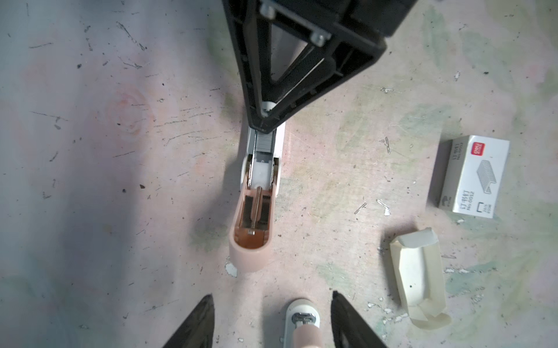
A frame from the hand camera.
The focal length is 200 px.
The estimated depth of the stapler seen at (256, 199) from the camera is 12.8 centimeters.
Point (165, 326) and the white staple box seen at (471, 177) sit about 26.8 centimeters from each other.
The camera is separated from point (381, 304) by 17.1 centimeters.
As far as I can tell, point (128, 333) is 16.7 centimeters from the camera.
Point (43, 313) lies at a distance from the stapler seen at (256, 199) of about 20.7 centimeters.
The white staple box seen at (471, 177) is at a depth of 14.6 centimeters.
